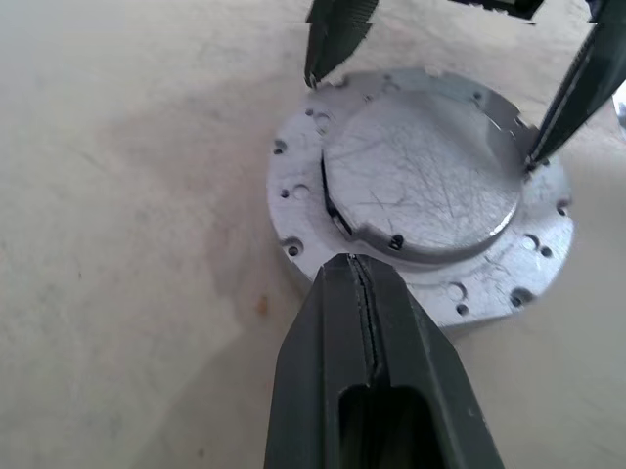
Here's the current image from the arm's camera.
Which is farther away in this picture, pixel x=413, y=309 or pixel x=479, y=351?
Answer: Pixel x=479, y=351.
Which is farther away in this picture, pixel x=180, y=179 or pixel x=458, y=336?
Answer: Pixel x=180, y=179.
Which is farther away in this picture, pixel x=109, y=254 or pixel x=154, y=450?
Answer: Pixel x=109, y=254.
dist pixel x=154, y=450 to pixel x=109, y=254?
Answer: About 6.3 cm.
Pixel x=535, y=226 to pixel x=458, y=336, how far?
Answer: About 4.2 cm.
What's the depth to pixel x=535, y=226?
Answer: About 11.8 cm.
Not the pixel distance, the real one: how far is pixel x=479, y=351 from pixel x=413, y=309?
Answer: About 6.8 cm.
